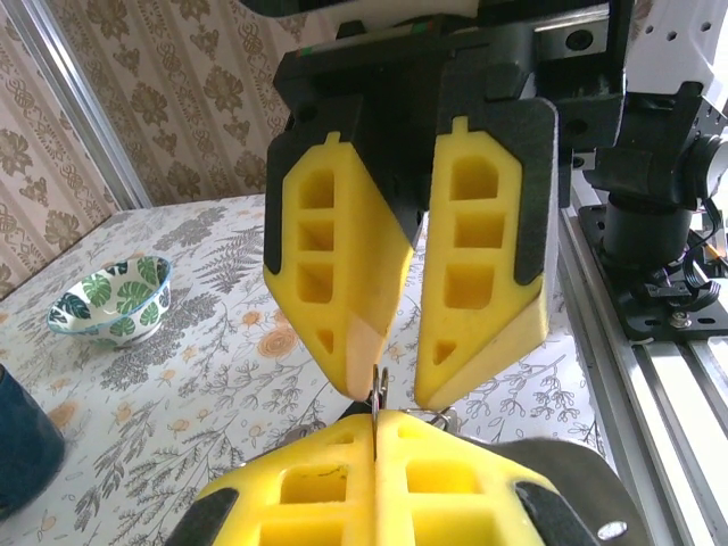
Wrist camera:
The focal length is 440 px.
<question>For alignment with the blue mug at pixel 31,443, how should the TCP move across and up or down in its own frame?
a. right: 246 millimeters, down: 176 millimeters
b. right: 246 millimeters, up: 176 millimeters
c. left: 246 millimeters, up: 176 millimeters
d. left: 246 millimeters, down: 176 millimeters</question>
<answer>d. left: 246 millimeters, down: 176 millimeters</answer>
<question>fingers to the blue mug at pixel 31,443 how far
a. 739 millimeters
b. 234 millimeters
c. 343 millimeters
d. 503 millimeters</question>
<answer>c. 343 millimeters</answer>
